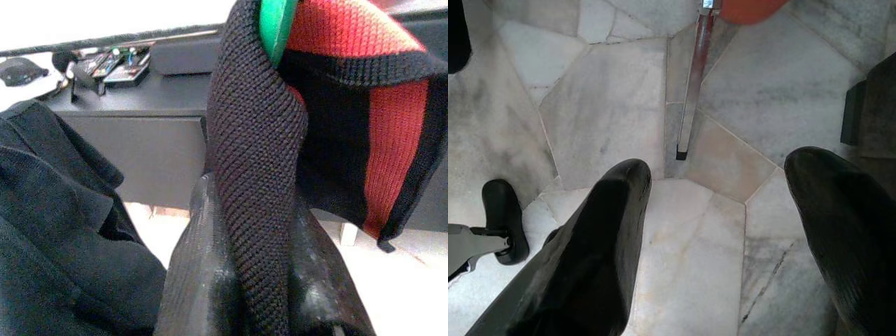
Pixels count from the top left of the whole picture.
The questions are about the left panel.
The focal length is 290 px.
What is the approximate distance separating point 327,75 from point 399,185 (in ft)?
0.142

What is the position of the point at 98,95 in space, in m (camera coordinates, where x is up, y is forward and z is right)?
(0.177, 0.699, -0.313)

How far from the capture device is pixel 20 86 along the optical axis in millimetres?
749

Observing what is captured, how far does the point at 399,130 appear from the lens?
7.1cm

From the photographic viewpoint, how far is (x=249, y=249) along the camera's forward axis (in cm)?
5.4

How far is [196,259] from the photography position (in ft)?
0.181

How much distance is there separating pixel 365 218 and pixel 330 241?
42 mm

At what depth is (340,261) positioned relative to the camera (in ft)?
0.200

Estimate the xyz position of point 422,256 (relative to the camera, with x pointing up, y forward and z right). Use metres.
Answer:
(-0.256, 0.822, 0.568)

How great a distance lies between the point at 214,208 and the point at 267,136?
0.065 ft

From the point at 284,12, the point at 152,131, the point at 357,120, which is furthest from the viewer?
the point at 152,131

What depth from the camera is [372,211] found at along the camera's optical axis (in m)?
0.095

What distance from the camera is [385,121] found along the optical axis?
7.2 cm

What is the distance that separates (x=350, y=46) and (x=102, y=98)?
0.727 m

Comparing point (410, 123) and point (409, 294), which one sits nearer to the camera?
point (410, 123)

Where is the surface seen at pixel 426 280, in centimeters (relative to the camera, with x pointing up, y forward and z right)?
(-30.7, 77.9, 54.9)

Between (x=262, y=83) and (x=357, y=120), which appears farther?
(x=357, y=120)

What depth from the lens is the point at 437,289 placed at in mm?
759

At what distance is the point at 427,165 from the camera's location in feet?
0.235

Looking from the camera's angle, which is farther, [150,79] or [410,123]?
[150,79]

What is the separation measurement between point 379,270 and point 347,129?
0.879 m

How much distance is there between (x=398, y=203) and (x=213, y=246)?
0.061m

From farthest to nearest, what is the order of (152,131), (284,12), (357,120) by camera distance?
(152,131) > (357,120) > (284,12)
